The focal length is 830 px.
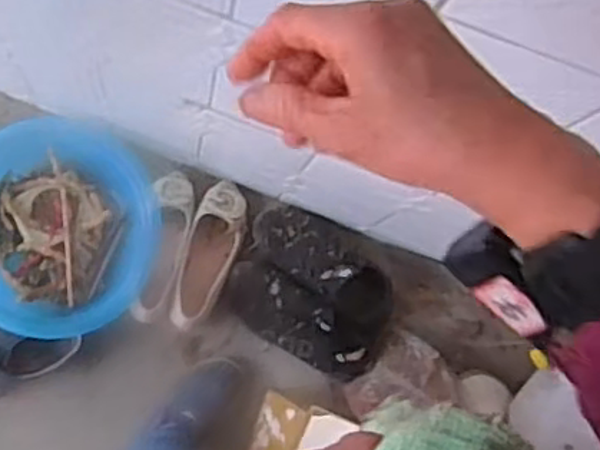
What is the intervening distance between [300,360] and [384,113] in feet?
2.967

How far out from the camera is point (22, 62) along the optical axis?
103.2 centimetres

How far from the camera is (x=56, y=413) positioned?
1.199 m

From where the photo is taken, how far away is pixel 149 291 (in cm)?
114.1

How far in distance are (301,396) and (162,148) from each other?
40.9cm

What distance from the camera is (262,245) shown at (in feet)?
3.939

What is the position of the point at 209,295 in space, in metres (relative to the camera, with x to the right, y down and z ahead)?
(-0.133, 0.104, 1.205)

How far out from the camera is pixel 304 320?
119.5cm

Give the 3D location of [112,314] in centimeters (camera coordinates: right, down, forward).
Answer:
(-26.0, 12.4, 112.6)

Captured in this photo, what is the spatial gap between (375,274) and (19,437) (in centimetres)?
57.9

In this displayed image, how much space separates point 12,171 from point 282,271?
1.377ft

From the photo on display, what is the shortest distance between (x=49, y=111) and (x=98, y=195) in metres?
0.152

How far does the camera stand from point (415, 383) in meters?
1.207

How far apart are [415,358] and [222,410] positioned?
0.953 feet

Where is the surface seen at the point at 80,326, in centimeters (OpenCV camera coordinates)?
(-30.1, 13.9, 111.1)

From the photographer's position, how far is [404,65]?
331 mm

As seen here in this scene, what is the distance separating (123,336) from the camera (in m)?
1.184

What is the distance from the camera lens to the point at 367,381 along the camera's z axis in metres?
1.184
